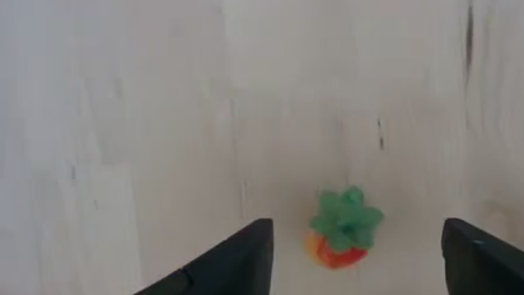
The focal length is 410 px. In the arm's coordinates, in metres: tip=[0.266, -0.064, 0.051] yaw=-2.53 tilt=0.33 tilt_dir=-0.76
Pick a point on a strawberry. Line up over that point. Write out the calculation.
Strawberry: at (345, 228)
Spot straight below the gripper: (358, 217)
Error right in the picture ≈ -0.004 m
Error up in the picture ≈ -0.004 m
Picture right, in the arm's axes = (cos(yaw), sin(yaw)) = (cos(-2.53), sin(-2.53)) = (-0.819, -0.574)
Picture up, in the arm's axes = (-sin(yaw), cos(yaw)) = (0.574, -0.819)
Move = error right × picture right + error up × picture up = -0.004 × (-0.819, -0.574) + (-0.004) × (0.574, -0.819) = (0.001, 0.006) m
Target = tip + move = (0.266, -0.064) + (0.001, 0.006) = (0.267, -0.058) m
Distance to move = √(0.001² + 0.006²) = 0.006 m
Lined up already (within 0.02 m)? 0.006 < 0.02, so yes
